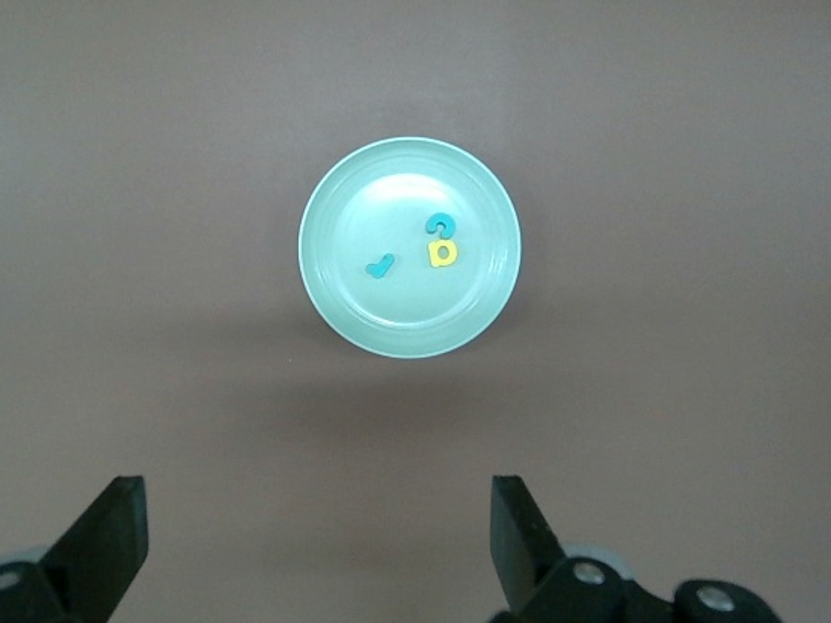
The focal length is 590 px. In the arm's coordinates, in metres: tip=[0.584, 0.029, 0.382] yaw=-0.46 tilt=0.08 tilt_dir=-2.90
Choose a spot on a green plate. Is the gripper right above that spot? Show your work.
Green plate: pixel (404, 290)
Spot straight below the gripper: (371, 277)
Gap right in the image ≈ 0.030 m
Gap up in the image ≈ -0.013 m
Image right, in the arm's axes = (cos(yaw), sin(yaw)) = (cos(-0.46), sin(-0.46)) = (0.896, -0.444)
Image up, in the arm's axes = (-sin(yaw), cos(yaw)) = (0.444, 0.896)
Move = gap right × image right + gap up × image up = 0.030 × (0.896, -0.444) + (-0.013) × (0.444, 0.896) = (0.021, -0.025) m
Target = tip + move = (0.584, 0.029) + (0.021, -0.025) = (0.605, 0.004) m
Length of the move = √(0.021² + (-0.025)²) = 0.033 m
Lined up (within 0.02 m)? 0.033 ≥ 0.02, so no
